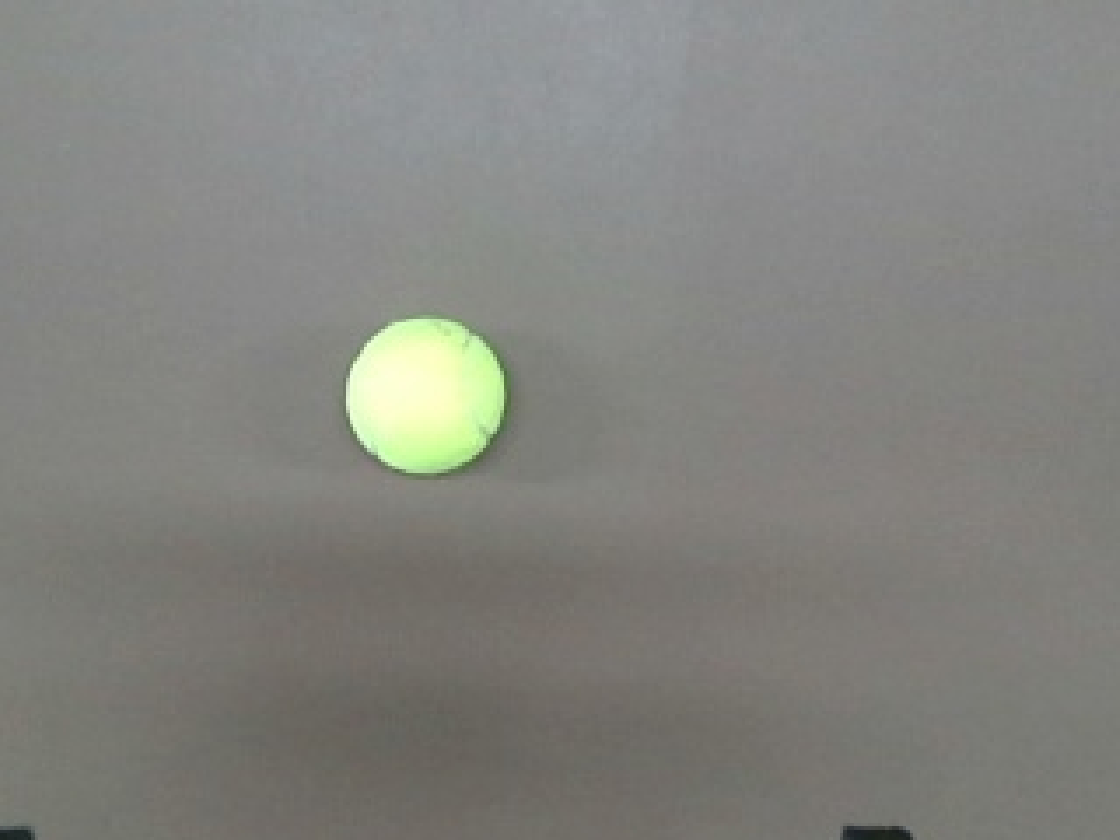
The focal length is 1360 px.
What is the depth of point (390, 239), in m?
0.60
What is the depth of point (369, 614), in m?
0.61
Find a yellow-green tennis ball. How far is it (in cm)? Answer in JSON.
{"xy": [428, 376], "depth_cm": 55.3}
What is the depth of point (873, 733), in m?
0.62
